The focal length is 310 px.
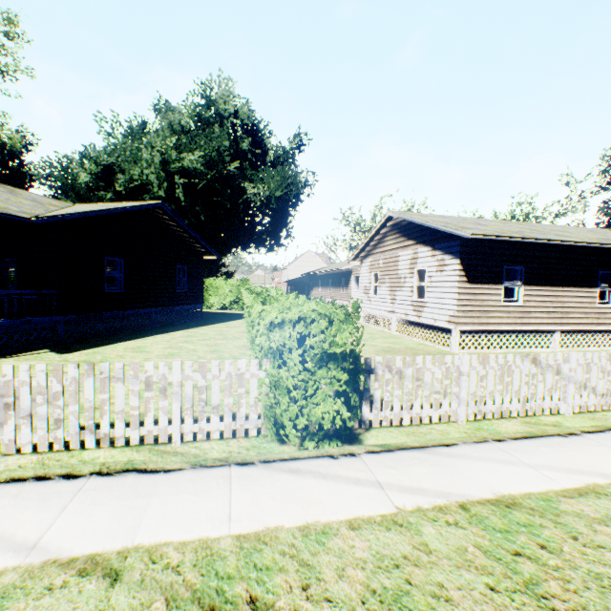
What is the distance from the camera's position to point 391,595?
93.0 inches

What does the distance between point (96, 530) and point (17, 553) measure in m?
0.57

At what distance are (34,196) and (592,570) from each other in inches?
825

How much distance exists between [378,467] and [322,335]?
1898mm

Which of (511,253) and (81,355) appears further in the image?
(511,253)

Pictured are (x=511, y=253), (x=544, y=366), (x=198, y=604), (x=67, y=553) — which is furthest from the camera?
(x=511, y=253)

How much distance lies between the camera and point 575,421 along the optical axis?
5.96m

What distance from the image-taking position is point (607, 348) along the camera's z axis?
14000 mm

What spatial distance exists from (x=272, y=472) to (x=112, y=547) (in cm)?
175

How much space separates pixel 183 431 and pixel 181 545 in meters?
2.09

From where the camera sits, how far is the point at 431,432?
530 centimetres

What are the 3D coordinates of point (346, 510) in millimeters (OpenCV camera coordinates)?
(433, 2188, 3264)

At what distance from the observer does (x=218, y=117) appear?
3984 cm

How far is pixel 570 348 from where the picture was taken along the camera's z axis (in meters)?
13.5

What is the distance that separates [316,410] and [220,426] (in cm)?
160

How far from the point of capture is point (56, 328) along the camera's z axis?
461 inches

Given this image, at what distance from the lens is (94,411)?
4379mm

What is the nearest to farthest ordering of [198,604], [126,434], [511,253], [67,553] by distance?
[198,604] → [67,553] → [126,434] → [511,253]

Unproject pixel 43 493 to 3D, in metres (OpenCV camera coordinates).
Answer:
(-2.91, 2.08, 3.39)

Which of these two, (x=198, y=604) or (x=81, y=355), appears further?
(x=81, y=355)

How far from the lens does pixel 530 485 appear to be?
12.4ft

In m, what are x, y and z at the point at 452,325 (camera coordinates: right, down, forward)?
(5.93, 0.79, 12.29)

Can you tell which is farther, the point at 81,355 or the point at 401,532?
the point at 81,355
